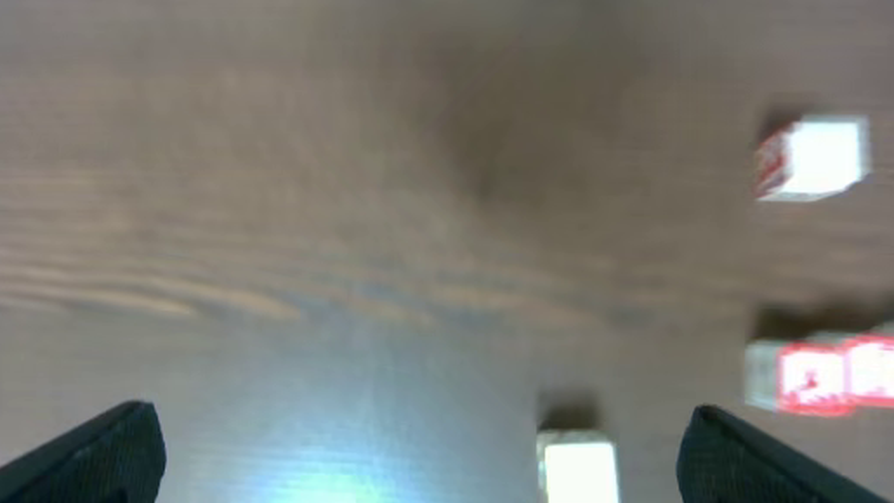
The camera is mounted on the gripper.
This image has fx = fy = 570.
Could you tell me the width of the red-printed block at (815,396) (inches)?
1.2 inches.
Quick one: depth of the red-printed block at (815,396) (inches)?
10.1 inches.
